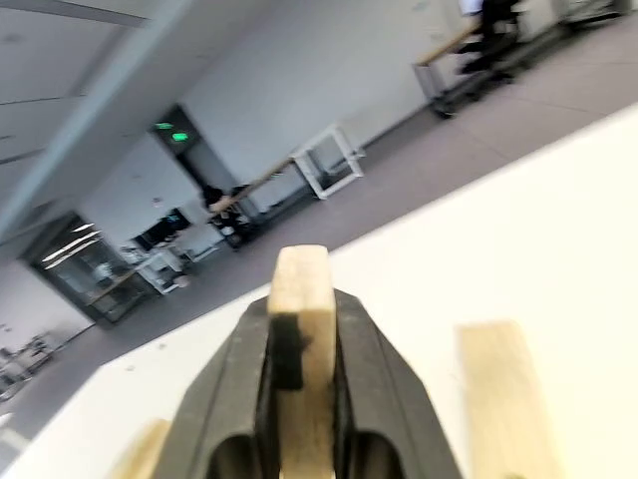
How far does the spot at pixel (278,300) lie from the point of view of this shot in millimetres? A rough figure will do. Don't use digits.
sixty-six millimetres
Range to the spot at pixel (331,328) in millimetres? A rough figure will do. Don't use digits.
sixty-four millimetres
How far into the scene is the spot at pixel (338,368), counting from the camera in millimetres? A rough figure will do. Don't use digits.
sixty-six millimetres
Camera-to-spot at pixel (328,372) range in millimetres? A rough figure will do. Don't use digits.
sixty-six millimetres
